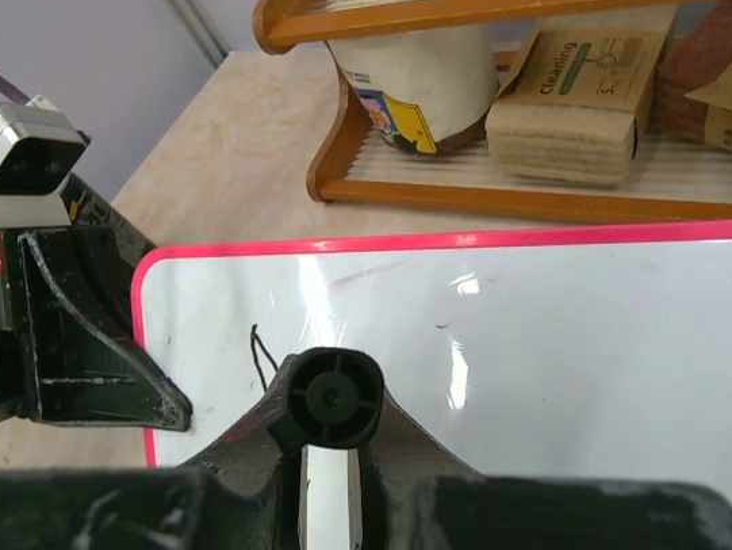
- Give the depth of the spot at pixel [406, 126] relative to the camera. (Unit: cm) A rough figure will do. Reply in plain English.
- Close to 45 centimetres.
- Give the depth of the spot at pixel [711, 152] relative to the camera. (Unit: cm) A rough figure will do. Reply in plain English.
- Close to 38 centimetres.
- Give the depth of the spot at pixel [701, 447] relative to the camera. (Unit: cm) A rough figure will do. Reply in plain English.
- Close to 17 centimetres.
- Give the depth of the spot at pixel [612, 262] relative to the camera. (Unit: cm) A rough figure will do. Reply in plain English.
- Close to 18 centimetres.
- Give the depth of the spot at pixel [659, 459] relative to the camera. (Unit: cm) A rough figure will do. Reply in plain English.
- Close to 17 centimetres.
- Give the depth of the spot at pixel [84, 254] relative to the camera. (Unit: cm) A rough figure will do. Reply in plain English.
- Close to 28 centimetres.
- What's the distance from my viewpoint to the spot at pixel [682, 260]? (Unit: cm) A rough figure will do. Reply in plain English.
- About 17 centimetres.
